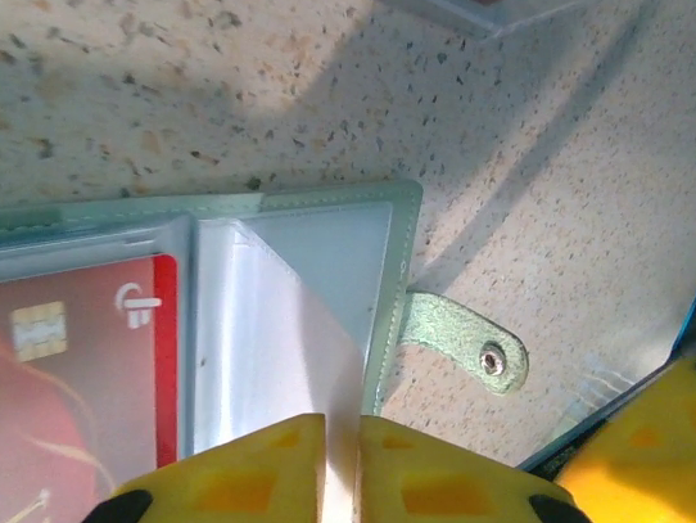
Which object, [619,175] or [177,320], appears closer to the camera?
[177,320]

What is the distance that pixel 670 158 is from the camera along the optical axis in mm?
316

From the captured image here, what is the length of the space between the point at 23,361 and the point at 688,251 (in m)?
0.496

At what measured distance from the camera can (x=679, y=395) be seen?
0.096 meters

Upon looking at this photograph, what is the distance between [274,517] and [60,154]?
7.5 centimetres

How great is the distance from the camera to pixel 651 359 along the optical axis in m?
0.497

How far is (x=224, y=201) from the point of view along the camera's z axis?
112mm

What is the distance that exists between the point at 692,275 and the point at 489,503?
518 millimetres

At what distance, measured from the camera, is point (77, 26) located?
0.281 feet

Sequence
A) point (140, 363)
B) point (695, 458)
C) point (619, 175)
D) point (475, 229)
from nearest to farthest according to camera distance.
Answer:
point (695, 458), point (140, 363), point (475, 229), point (619, 175)

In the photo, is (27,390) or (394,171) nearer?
(27,390)

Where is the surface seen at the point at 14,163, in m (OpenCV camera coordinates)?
(-0.060, -0.018, 0.087)

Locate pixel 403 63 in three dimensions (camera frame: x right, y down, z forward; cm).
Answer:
(1.6, -5.5, 14.0)

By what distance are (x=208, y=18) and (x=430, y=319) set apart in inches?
4.80

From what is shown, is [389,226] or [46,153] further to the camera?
[389,226]

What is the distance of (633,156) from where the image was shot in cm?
27.6

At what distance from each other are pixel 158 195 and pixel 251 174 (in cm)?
2.3

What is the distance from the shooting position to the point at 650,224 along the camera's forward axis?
33.8cm

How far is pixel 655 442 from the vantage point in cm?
8.8

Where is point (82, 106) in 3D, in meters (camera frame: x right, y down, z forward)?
(-0.050, -0.029, 0.091)

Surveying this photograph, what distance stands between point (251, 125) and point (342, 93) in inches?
1.10

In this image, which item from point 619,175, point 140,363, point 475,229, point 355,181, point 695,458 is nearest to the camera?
point 695,458

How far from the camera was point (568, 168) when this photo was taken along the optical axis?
0.229 metres
